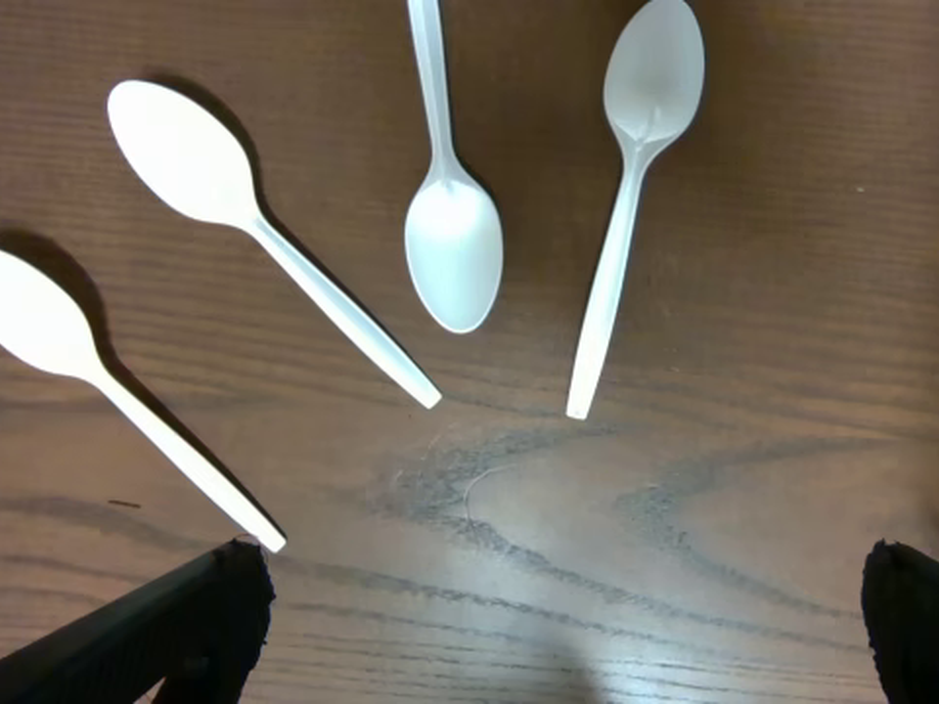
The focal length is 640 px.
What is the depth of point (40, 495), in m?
0.264
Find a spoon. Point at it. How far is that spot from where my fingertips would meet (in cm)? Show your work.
Where the fingertips would meet: pixel (552, 577), depth ≈ 9.5 cm
Spoon: pixel (182, 149), depth ≈ 24.5 cm
Ahead = object depth - fingertip depth = 24.5 - 9.5 = 15.0 cm
Right of the fingertips ≈ -14.5 cm
Down from the fingertips ≈ -11.3 cm
Distance = √(ahead² + right² + down²) = √(15.0² + (-14.5)² + (-11.3)²) = 23.7 cm
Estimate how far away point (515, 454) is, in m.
0.258
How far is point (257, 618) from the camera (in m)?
0.093
